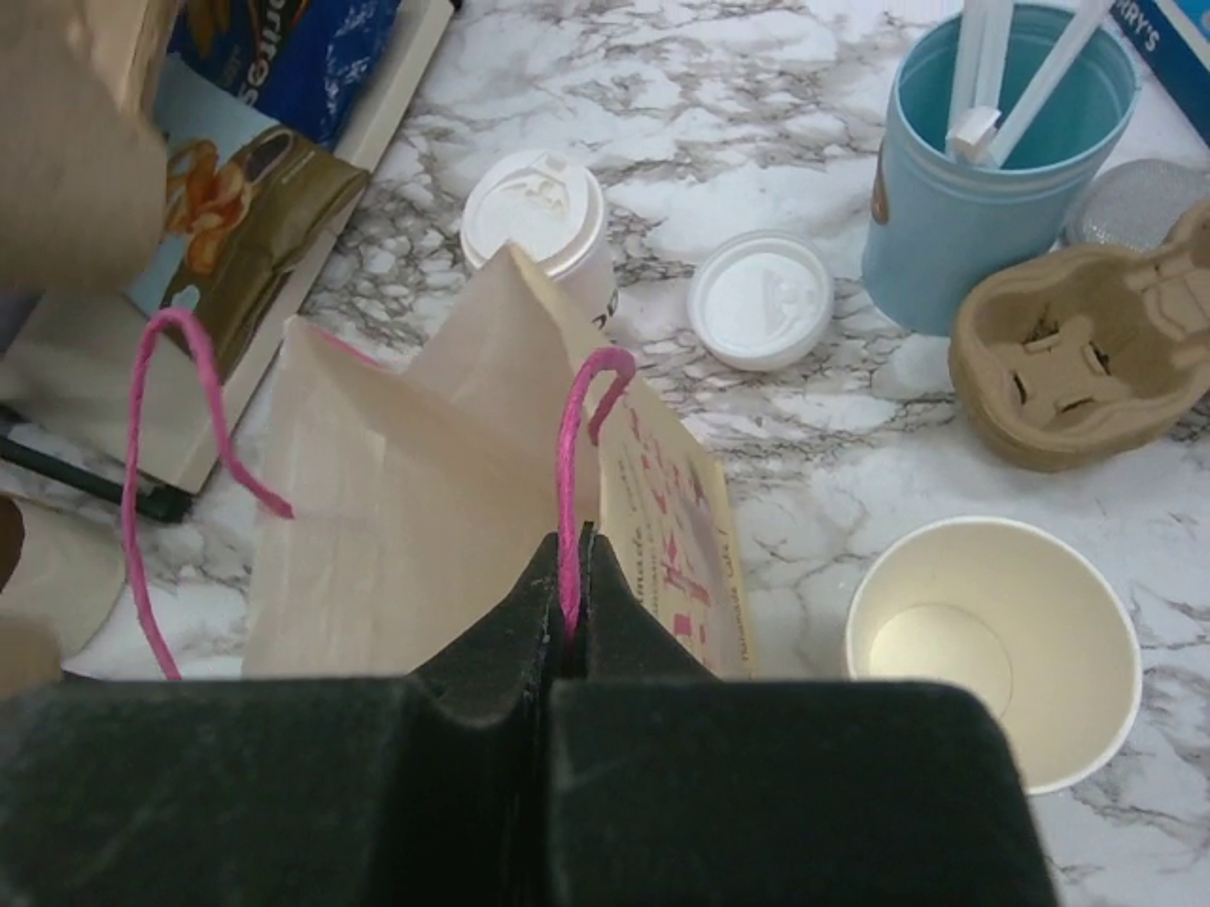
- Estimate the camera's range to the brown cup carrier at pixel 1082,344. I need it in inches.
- Approx. 16.2 inches.
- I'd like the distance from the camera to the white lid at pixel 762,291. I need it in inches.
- Approx. 19.1 inches.
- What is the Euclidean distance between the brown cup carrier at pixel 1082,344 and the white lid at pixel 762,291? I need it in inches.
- Approx. 7.3 inches.
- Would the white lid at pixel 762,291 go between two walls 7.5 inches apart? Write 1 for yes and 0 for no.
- 1
